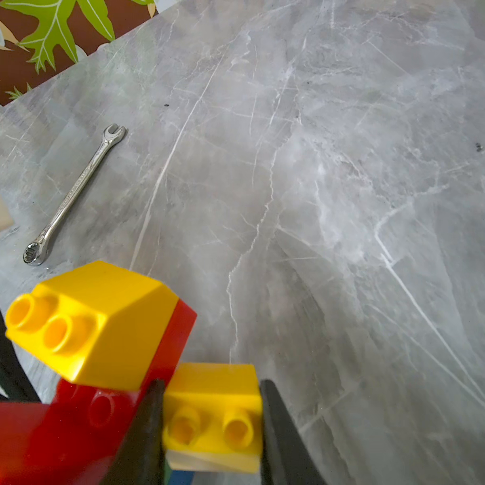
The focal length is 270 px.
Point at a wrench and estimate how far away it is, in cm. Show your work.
Pixel: (75, 193)
Opposite edges: (29, 264), (120, 125)
Span in the image = √((120 − 29)² + (264 − 125)²) = 166 px
Physical span ≈ 17.6 cm
Depth = focal length × physical span / span in the image = 270 × 17.6 / 166 = 28.6 cm
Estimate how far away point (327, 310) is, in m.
0.17
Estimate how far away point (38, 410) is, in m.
0.08
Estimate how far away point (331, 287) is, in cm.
17.9
